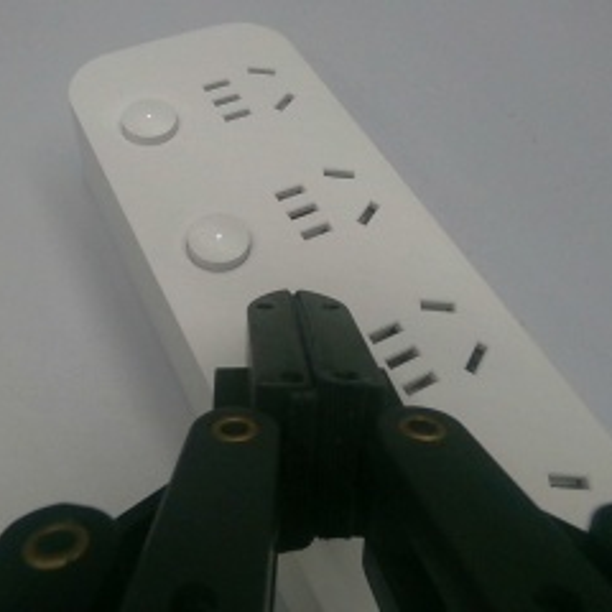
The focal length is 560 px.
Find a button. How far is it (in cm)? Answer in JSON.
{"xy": [218, 235], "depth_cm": 12.4}
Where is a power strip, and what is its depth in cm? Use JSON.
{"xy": [256, 200], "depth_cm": 13.2}
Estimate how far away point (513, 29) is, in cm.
22.3
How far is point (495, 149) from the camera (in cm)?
18.9
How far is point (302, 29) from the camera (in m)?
0.217
